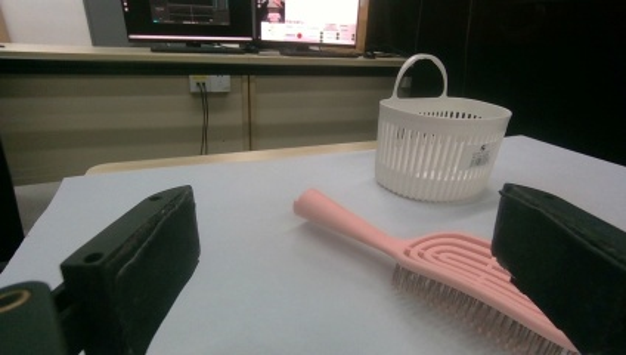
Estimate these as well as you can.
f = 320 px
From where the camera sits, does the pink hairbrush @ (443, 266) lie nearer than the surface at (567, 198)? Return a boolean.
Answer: true
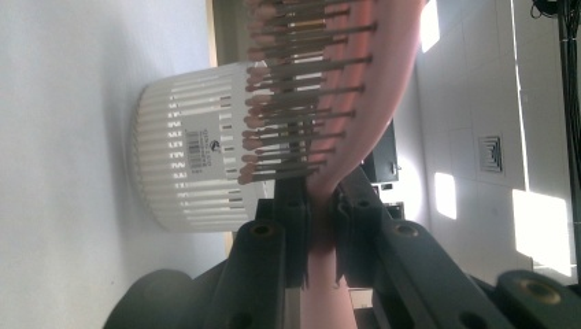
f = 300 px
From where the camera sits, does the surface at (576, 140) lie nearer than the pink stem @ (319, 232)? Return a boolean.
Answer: false
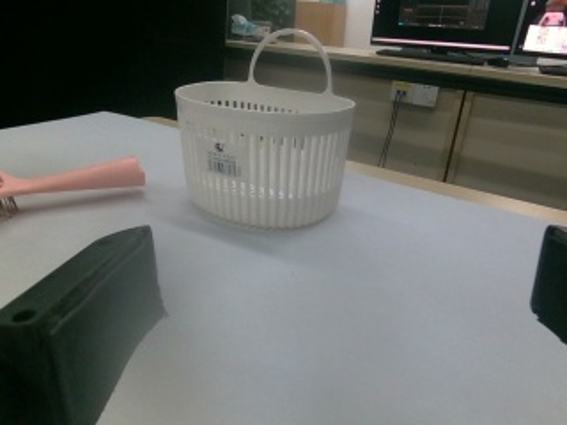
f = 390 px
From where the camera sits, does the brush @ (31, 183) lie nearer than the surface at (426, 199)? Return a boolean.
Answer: true
